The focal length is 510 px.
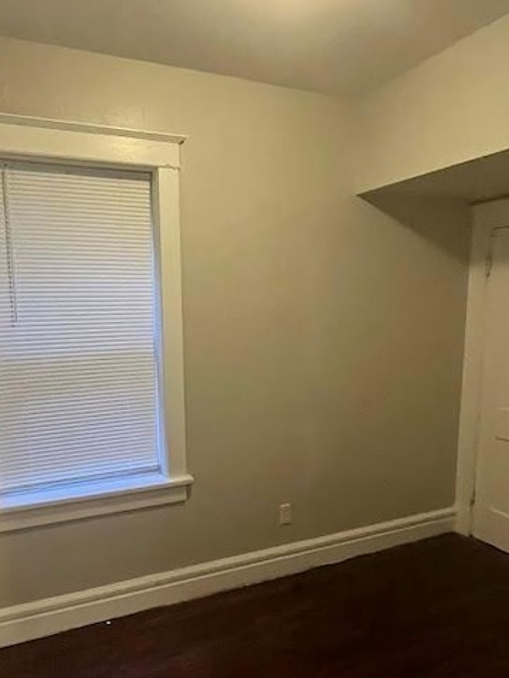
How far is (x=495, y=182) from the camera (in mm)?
2823

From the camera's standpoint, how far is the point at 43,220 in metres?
2.19

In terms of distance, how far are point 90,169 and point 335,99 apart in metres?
1.36

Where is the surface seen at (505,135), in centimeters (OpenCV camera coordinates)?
(96, -78, 218)

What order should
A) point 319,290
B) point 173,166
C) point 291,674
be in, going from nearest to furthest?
point 291,674
point 173,166
point 319,290

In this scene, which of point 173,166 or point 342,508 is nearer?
point 173,166

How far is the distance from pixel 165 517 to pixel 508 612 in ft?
5.72

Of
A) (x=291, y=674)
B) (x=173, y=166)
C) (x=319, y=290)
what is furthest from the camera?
(x=319, y=290)

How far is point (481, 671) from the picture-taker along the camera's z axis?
208cm

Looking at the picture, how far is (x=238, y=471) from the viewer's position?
105 inches

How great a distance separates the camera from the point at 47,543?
2.19 m

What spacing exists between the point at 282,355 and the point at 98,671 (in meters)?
1.71

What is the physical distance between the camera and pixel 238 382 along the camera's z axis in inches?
104

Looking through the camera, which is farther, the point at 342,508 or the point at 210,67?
the point at 342,508

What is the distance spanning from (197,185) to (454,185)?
136 cm

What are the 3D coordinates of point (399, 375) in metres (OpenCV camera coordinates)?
(0.85, 0.23, 3.15)

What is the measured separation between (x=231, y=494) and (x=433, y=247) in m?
1.88

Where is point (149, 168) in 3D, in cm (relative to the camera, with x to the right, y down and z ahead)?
(-49, -77, 237)

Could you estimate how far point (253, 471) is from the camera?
2.70 metres

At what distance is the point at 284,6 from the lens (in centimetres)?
200

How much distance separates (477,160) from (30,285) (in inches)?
78.2

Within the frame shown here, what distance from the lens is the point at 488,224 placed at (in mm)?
3266
